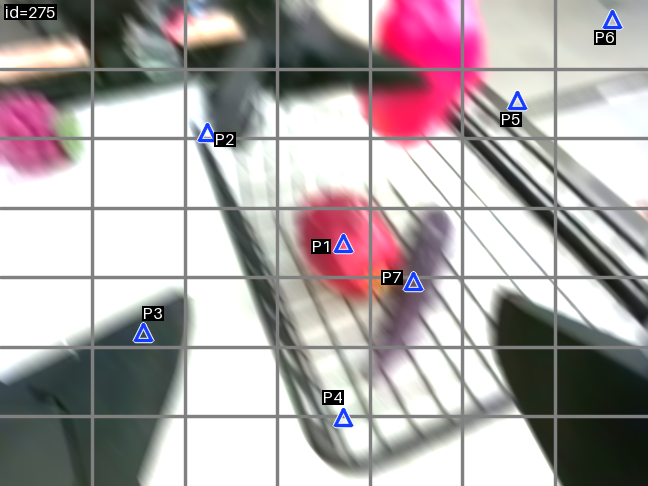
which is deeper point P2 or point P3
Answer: Point P2.
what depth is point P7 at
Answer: 35.3 cm.
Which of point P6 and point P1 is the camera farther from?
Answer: Point P6.
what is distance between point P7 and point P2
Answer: 28.1 cm.
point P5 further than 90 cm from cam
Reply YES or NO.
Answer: YES.
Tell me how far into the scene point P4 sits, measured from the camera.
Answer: 30.9 cm.
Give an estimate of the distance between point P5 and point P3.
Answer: 224.1 cm.
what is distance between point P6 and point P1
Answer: 302.1 cm.
